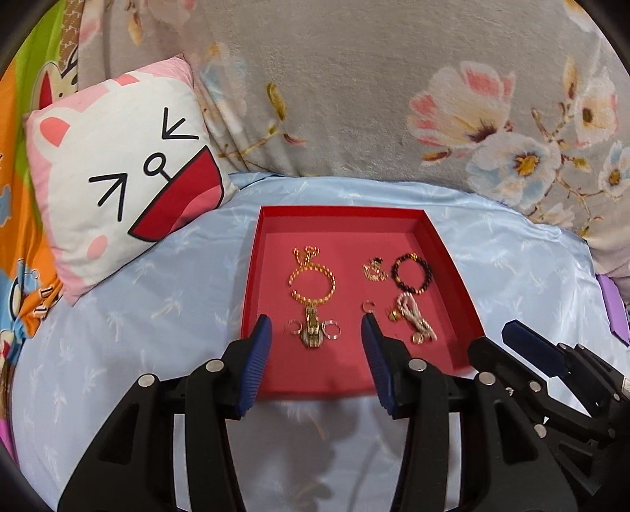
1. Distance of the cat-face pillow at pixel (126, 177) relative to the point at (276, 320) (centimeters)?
28.2
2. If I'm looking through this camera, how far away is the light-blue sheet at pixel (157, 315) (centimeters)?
24.7
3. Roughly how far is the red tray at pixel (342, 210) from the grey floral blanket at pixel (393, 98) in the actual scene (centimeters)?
20.1
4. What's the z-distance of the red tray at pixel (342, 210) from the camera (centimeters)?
33.6
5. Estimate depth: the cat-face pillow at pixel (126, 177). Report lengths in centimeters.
24.7
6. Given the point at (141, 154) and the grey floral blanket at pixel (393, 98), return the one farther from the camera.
grey floral blanket at pixel (393, 98)
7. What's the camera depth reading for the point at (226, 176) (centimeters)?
40.5
